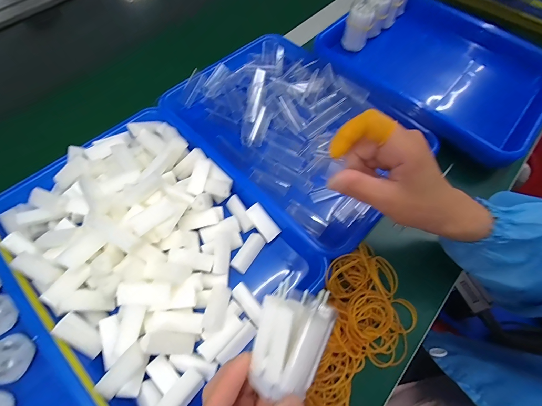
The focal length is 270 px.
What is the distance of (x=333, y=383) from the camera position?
254 mm

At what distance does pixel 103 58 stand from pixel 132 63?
155mm

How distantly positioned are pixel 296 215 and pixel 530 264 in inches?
8.96

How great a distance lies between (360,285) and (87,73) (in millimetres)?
1996

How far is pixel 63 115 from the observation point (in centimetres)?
165.0

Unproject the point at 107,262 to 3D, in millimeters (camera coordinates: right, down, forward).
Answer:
(-155, 56, 260)

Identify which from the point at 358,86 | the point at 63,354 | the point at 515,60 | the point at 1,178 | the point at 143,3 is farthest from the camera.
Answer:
the point at 143,3

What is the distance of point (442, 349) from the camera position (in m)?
0.34

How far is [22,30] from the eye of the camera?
1.41m

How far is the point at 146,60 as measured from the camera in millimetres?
1703

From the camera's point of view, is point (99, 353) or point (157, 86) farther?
point (157, 86)

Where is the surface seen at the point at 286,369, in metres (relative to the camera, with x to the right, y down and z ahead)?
(0.010, 0.103, 0.169)

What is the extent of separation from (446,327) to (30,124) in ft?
6.67

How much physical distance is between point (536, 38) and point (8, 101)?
2.21 meters

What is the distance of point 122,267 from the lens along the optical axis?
0.852ft

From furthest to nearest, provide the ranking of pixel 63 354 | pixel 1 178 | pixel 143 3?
pixel 143 3
pixel 1 178
pixel 63 354

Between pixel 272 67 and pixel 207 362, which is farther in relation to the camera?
pixel 272 67

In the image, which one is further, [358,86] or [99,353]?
[358,86]

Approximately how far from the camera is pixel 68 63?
5.185ft

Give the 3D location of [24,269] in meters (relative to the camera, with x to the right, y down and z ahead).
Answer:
(-0.242, 0.065, 0.268)

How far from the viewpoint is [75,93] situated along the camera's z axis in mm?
1629

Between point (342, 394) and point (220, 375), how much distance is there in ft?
0.45

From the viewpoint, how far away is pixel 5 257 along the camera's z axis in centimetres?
27.5
